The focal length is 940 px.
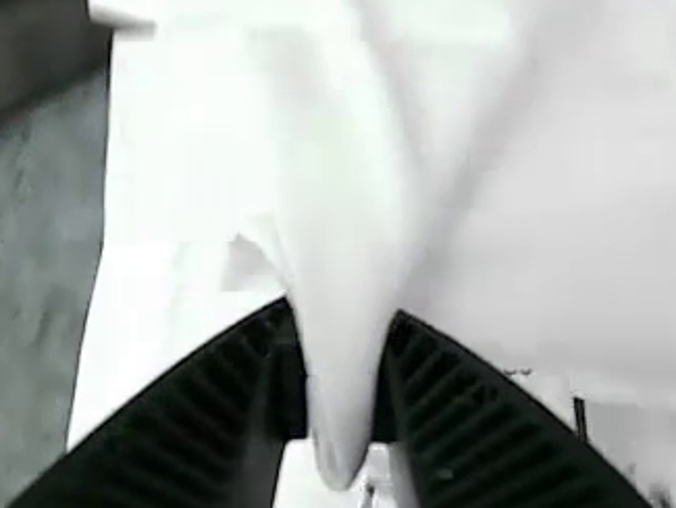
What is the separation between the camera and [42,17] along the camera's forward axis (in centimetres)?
16.4

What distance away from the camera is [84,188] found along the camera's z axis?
0.186 meters

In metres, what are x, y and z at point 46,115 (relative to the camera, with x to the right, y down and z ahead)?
(-0.055, -0.026, 0.182)

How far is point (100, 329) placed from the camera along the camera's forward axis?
0.630 feet

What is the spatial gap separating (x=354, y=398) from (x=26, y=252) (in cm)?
9.3

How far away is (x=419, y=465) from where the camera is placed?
99 mm

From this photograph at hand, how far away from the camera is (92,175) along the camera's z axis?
0.607ft

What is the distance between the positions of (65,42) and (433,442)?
0.340ft

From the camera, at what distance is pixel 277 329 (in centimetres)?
12.2

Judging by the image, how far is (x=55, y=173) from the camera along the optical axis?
0.185 m

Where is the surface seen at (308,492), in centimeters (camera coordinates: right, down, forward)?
(-0.6, 4.9, 20.1)

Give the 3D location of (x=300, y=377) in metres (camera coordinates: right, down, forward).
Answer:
(-0.005, 0.015, 0.119)

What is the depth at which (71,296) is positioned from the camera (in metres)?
0.193

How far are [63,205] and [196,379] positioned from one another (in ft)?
0.292

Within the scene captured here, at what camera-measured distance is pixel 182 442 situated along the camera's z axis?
10.0 centimetres
